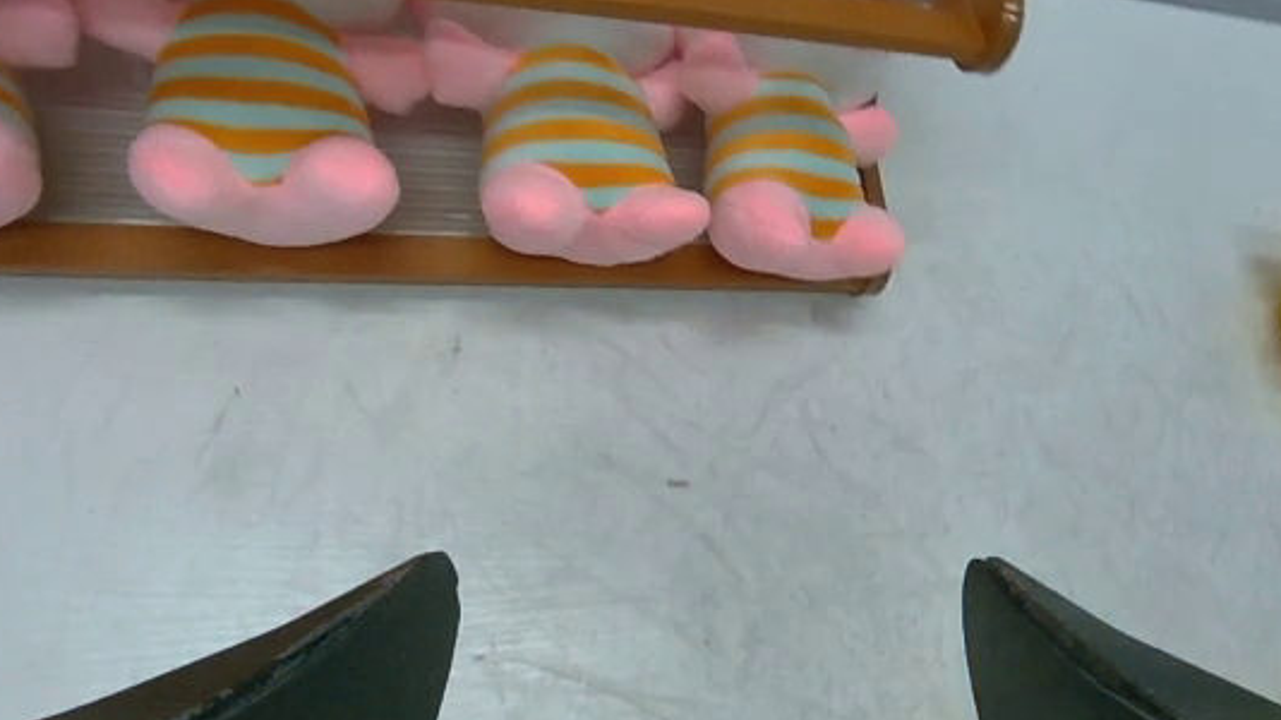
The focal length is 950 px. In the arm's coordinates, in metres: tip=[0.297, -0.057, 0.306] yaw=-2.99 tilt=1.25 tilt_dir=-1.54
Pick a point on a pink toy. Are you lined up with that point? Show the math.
Pink toy: at (27, 18)
Where the gripper would land, going straight down: (528, 717)
Offset right in the picture: about -0.210 m
Offset up in the picture: about 0.233 m
Picture right, in the arm's axes = (cos(yaw), sin(yaw)) = (cos(-2.99), sin(-2.99)) = (-0.989, -0.151)
Picture up, in the arm's axes = (-sin(yaw), cos(yaw)) = (0.151, -0.989)
Move = offset right * picture right + offset up * picture up = -0.210 * (-0.989, -0.151) + 0.233 * (0.151, -0.989) = (0.243, -0.199) m
Target = tip + move = (0.297, -0.057) + (0.243, -0.199) = (0.540, -0.256) m
Distance to move = sqrt(0.243^2 + (-0.199)^2) = 0.314 m
Lined up (within 0.02 m)? 0.314 >= 0.02, so no
